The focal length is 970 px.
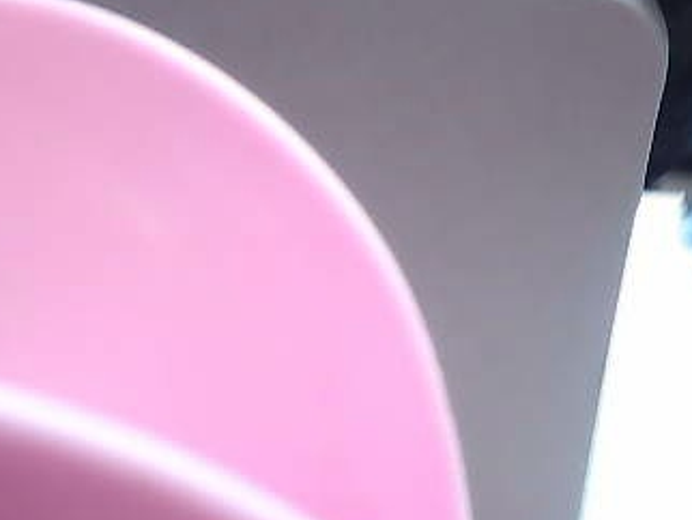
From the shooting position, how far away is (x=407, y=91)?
0.404m

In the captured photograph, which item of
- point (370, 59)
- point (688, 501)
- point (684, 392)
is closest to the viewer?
point (370, 59)

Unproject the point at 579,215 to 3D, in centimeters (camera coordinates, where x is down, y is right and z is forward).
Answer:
(-1.9, 10.0, 41.7)

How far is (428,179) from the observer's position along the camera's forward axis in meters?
0.418

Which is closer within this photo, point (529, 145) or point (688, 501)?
point (529, 145)

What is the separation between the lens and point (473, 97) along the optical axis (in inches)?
15.79

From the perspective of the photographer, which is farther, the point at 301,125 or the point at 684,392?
the point at 684,392

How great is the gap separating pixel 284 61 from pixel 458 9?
0.240ft

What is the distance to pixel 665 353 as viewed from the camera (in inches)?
32.42

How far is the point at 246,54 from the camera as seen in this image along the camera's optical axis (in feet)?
1.335

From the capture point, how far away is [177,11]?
1.324 feet

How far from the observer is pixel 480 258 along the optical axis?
0.431 m

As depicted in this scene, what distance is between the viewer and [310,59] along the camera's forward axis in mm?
403

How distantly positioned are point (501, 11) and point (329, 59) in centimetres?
7.1

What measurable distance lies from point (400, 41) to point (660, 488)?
0.394 m

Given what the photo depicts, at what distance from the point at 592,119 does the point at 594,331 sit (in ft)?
0.330

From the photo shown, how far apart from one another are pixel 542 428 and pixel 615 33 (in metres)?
0.189

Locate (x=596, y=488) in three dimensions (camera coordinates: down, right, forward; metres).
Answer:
(0.154, 0.169, 0.639)

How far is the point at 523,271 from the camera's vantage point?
43.1cm

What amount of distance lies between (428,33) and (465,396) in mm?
170

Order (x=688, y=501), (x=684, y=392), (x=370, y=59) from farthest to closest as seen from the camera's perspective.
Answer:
(x=684, y=392), (x=688, y=501), (x=370, y=59)

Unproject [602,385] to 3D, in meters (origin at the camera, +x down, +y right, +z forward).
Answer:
(0.060, 0.122, 0.454)
